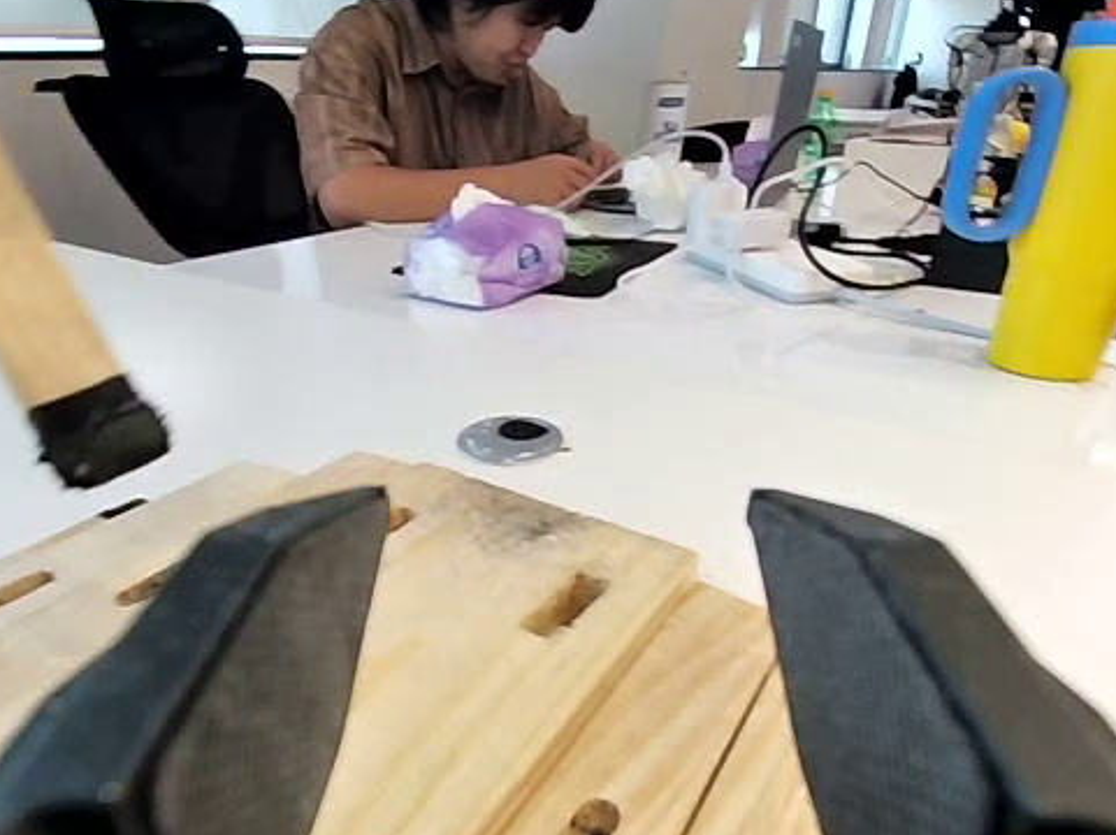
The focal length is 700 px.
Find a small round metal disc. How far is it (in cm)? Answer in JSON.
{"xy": [504, 441], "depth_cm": 38.2}
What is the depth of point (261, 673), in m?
0.07
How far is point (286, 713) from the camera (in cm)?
7.2
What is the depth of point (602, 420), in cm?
41.3
